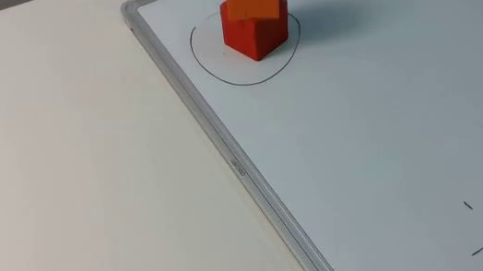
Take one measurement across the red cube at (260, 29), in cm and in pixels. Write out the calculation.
Physical size ≈ 6.8 cm
Edges: (223, 32), (287, 27)
Size in the image = sqrt((287 - 223)^2 + (32 - 27)^2) = 64 px
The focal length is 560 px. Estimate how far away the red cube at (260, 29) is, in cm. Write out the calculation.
Depth = focal length * physical size / size in the image = 560 * 6.8 / 64 = 59.5 cm
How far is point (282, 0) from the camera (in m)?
0.572
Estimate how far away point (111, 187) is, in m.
0.496
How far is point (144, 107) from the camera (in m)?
0.561
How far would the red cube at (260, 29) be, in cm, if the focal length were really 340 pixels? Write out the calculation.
Depth = focal length * physical size / size in the image = 340 * 6.8 / 64 = 36.1 cm
